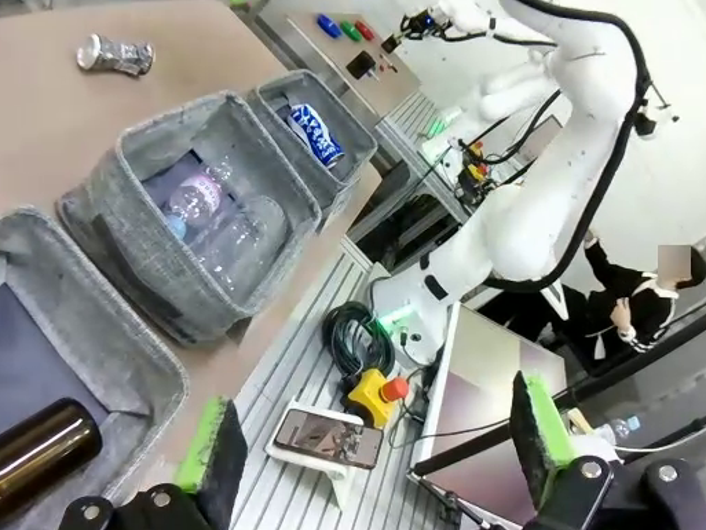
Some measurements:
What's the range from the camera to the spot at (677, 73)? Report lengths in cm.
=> 269.5 centimeters
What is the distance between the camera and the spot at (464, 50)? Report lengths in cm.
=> 311.3 centimeters
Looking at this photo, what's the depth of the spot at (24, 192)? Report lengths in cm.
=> 43.9 centimeters
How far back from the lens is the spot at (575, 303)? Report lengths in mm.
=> 2539 millimeters
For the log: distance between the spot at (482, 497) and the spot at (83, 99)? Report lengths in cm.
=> 90.5 centimeters
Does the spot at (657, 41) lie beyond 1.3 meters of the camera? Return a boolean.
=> True
